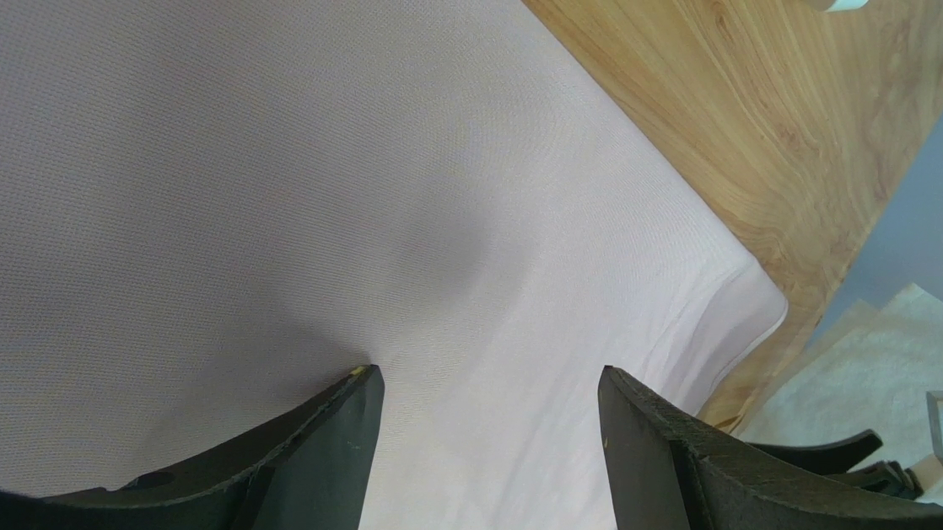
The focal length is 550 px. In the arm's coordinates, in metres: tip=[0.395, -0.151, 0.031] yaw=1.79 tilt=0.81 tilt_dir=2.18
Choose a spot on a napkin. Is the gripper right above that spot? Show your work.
Napkin: at (259, 190)
Spot straight below the gripper: (430, 338)
Error right in the image ≈ -0.041 m
Error up in the image ≈ 0.058 m
Image right, in the arm's axes = (cos(yaw), sin(yaw)) = (cos(1.79), sin(1.79)) = (-0.217, 0.976)
Image up, in the arm's axes = (-sin(yaw), cos(yaw)) = (-0.976, -0.217)
Move = error right × image right + error up × image up = -0.041 × (-0.217, 0.976) + 0.058 × (-0.976, -0.217) = (-0.048, -0.053) m
Goal = tip + move = (0.395, -0.151) + (-0.048, -0.053) = (0.347, -0.204) m
Distance to move = √((-0.048)² + (-0.053)²) = 0.072 m
Lined up (within 0.02 m)? 0.072 ≥ 0.02, so no
